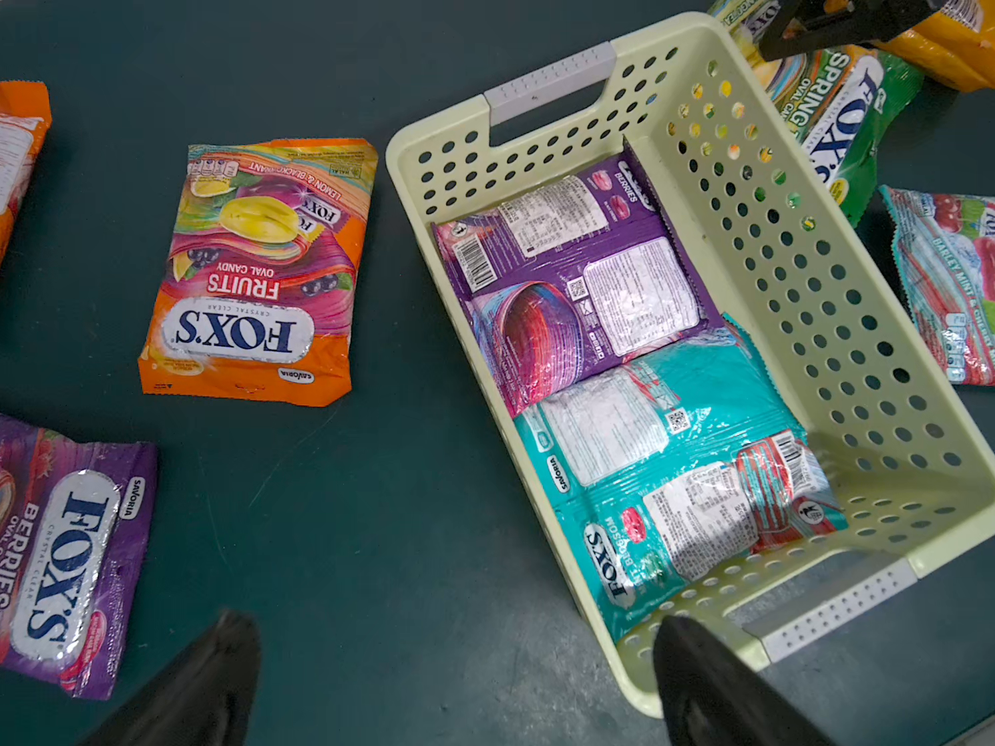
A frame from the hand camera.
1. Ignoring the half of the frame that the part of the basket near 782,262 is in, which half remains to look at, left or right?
left
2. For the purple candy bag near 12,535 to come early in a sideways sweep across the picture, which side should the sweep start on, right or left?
left
